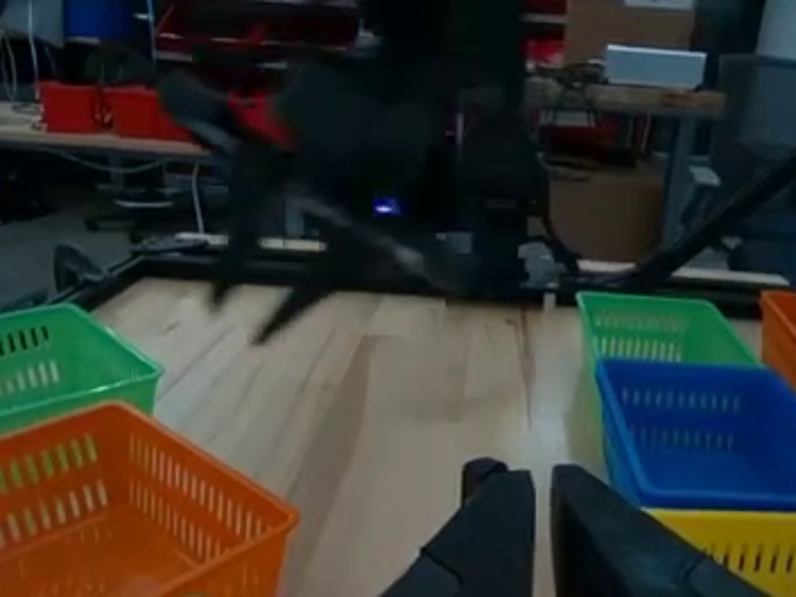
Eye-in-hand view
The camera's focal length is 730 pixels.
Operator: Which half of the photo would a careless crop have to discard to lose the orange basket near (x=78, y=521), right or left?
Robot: Left.
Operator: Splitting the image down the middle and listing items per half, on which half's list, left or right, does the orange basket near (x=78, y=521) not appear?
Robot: Right.
